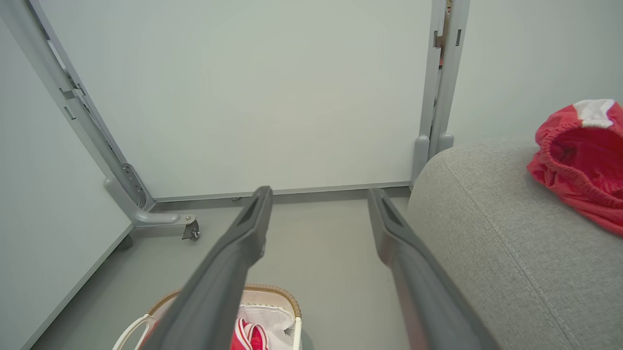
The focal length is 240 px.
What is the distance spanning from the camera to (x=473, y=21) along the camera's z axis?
534mm

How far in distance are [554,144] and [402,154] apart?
1.568 ft

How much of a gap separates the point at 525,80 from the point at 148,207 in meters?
1.243

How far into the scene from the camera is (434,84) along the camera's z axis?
2.021 ft

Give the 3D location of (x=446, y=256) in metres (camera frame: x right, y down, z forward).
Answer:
(0.188, 0.115, 0.329)

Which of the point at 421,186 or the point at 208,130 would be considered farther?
the point at 208,130

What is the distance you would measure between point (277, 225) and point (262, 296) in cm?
34.2

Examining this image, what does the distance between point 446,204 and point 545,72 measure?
535mm

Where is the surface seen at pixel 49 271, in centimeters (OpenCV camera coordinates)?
(-62.0, 22.9, 52.9)

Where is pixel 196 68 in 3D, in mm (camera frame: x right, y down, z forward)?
(-306, -282, 631)

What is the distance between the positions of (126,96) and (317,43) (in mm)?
571

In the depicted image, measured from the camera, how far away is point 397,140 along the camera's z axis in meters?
0.702

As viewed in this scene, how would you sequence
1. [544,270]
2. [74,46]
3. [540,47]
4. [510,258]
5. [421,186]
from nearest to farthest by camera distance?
[544,270] → [510,258] → [421,186] → [540,47] → [74,46]

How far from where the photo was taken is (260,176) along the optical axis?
804 millimetres

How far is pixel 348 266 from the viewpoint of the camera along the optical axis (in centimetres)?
63.0

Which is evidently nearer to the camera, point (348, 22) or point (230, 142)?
point (348, 22)

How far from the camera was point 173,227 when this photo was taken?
0.858 metres

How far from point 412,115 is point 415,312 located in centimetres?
68.1

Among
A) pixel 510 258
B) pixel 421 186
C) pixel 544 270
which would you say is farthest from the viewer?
pixel 421 186

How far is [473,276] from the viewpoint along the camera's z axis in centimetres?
27.3

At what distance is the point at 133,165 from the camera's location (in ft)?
2.658

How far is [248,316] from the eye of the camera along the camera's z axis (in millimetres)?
473

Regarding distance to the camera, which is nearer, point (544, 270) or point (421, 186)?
point (544, 270)
